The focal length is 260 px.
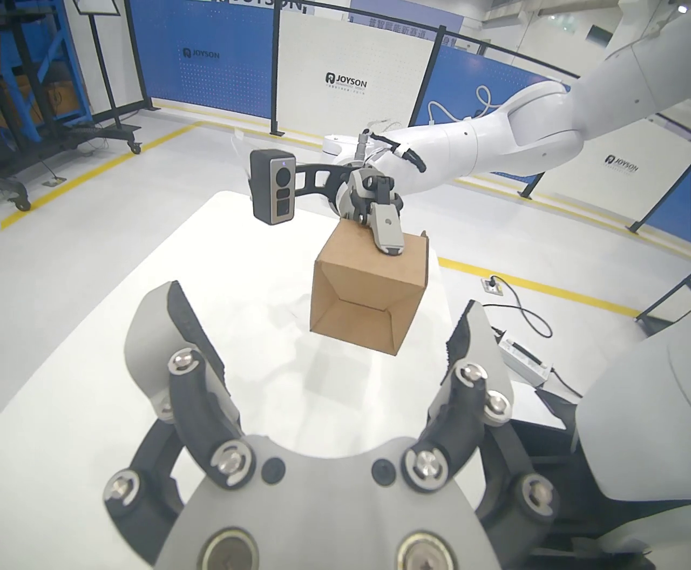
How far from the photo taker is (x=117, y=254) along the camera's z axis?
4.141ft

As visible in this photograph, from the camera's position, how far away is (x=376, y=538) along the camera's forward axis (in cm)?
4.7

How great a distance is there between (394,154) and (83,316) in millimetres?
1321

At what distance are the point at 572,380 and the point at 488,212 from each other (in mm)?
1691

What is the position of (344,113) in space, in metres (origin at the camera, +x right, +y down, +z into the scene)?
(0.143, -1.817, 2.609)

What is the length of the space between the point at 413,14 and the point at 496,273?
11.168 ft

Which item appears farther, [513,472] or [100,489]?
[100,489]

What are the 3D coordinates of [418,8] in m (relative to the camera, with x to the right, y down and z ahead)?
(1.050, -3.366, 2.827)

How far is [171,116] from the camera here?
2842 mm

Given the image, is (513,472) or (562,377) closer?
(513,472)

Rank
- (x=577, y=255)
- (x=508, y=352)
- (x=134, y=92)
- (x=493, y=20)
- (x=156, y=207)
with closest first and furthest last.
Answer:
1. (x=508, y=352)
2. (x=156, y=207)
3. (x=577, y=255)
4. (x=134, y=92)
5. (x=493, y=20)

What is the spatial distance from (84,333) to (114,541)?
10.29 inches

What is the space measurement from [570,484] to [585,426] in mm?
328

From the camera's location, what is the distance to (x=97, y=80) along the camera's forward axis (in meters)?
2.19

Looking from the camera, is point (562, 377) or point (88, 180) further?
point (88, 180)

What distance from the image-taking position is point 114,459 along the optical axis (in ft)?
0.85

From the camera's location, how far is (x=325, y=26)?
211.2 centimetres

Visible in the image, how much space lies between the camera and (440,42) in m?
2.02

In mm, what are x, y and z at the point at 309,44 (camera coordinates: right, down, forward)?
(-188, -2233, 2233)

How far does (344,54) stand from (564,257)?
2598 mm

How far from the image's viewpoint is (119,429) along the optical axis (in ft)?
0.92

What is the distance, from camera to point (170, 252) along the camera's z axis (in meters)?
0.49

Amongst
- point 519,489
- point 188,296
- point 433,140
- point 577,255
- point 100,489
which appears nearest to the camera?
point 519,489
